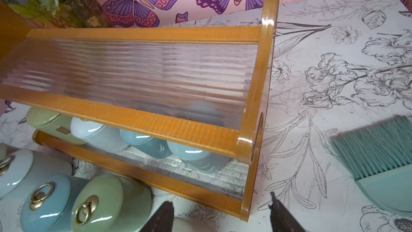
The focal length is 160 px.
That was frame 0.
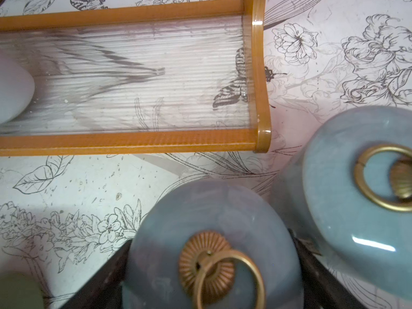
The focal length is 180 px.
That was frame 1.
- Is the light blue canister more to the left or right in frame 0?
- left
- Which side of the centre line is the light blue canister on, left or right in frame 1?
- right
